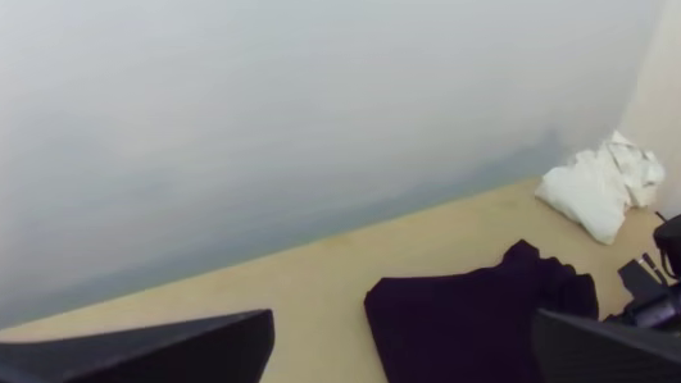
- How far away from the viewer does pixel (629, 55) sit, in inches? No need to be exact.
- 35 in
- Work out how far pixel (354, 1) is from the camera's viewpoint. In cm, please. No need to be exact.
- 56 cm
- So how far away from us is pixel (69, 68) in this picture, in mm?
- 450 mm
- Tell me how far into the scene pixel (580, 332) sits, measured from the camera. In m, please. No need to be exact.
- 0.08 m
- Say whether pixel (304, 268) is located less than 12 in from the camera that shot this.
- no
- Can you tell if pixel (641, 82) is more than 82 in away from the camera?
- no
